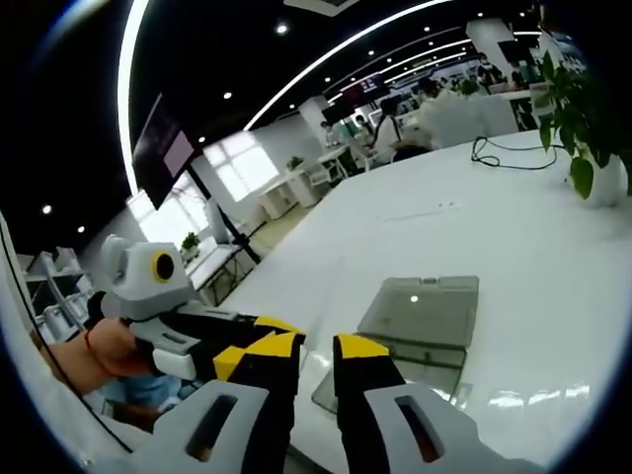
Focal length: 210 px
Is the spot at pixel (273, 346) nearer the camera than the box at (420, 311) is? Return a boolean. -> true
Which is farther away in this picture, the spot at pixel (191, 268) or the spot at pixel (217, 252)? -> spot at pixel (191, 268)
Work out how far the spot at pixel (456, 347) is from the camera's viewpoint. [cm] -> 17.0
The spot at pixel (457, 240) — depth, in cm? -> 34.9
